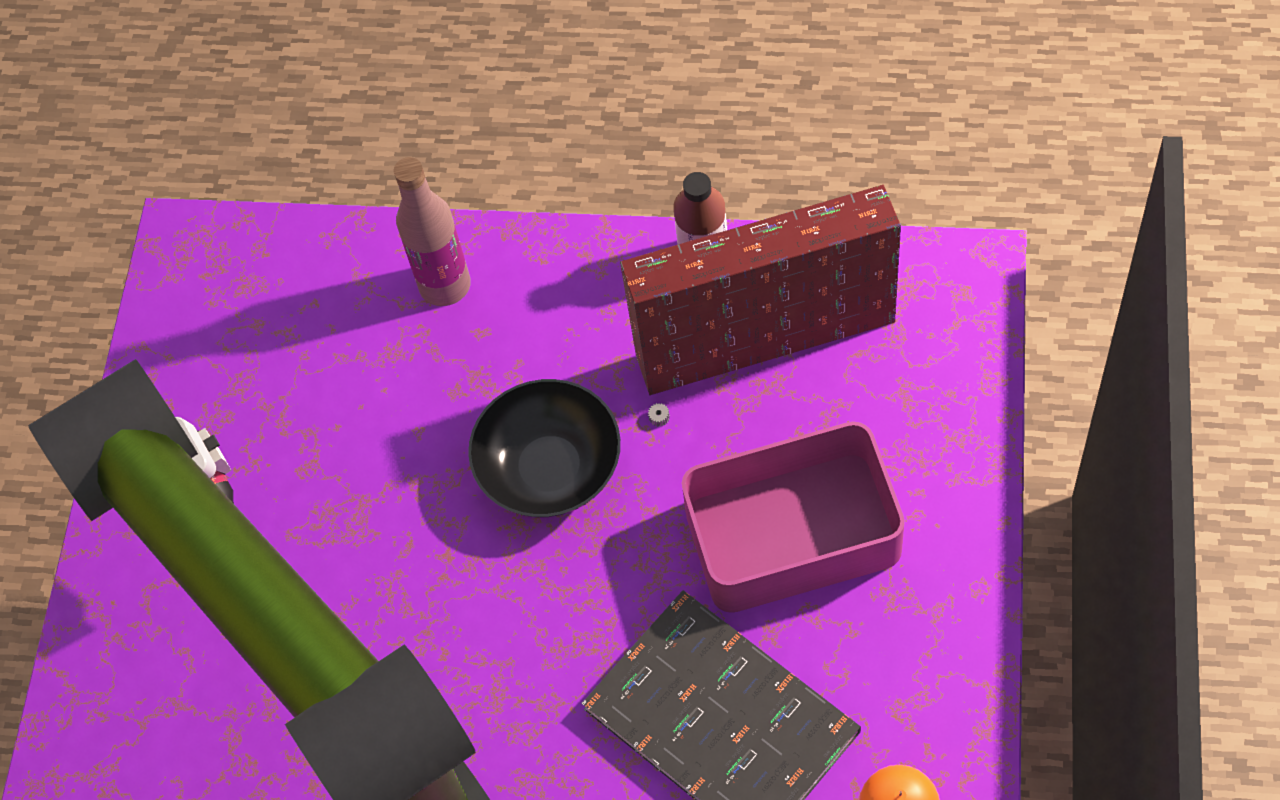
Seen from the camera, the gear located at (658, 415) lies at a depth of 2.22 m.
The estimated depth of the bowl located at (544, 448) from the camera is 2.23 m.
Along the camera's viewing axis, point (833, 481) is 2.18 m out.
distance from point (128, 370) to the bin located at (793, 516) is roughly 0.73 m
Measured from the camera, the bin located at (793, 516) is 2.17 m away.
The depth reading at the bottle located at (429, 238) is 2.20 m.
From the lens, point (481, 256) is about 2.35 m away.
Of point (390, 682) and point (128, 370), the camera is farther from point (128, 370).
